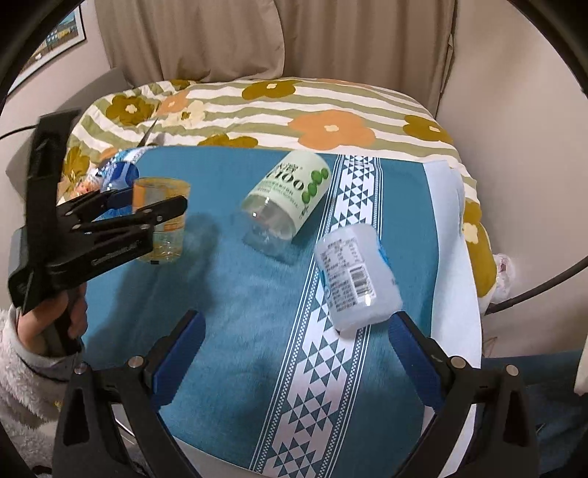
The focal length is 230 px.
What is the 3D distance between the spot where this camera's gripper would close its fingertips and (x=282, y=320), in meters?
0.07

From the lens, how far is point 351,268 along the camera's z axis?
0.515ft

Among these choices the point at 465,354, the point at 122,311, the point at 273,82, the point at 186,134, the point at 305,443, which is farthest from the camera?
the point at 273,82

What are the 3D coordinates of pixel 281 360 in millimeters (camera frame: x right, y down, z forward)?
(-11, 95, 178)

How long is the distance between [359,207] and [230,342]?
0.672 ft

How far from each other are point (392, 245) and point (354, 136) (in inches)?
21.43

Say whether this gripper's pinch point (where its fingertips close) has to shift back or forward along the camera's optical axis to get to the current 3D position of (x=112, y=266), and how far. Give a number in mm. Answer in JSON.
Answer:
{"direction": "back", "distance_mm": 21}

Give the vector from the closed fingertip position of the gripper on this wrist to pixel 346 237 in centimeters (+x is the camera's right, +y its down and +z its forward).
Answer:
(3.9, -4.7, 4.1)

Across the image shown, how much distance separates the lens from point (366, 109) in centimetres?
73.4

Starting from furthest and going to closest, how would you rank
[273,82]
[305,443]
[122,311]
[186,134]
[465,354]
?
[273,82] → [186,134] → [122,311] → [305,443] → [465,354]

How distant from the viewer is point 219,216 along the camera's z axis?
0.858ft

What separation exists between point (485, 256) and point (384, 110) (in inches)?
28.13

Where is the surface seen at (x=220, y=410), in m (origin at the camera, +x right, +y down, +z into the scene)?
(-0.065, 0.141, 0.154)

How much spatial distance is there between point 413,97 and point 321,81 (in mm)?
585

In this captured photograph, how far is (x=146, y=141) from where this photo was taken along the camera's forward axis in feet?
2.19

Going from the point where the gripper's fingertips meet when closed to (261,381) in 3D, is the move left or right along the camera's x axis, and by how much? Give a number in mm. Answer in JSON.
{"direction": "left", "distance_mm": 29}

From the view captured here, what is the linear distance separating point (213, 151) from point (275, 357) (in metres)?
0.33

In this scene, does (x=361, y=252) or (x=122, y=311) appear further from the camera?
(x=122, y=311)

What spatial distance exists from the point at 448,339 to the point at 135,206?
0.927ft

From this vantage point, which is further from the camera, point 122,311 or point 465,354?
point 122,311

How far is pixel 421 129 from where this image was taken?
2.154 feet

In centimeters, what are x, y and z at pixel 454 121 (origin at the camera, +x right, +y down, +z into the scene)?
(78.8, -63.4, 76.4)

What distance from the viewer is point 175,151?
1.155 feet

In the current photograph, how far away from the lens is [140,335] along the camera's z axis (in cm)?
18.7

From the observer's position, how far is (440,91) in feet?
2.68

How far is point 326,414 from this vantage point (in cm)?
15.1

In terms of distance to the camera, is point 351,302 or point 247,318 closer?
point 351,302
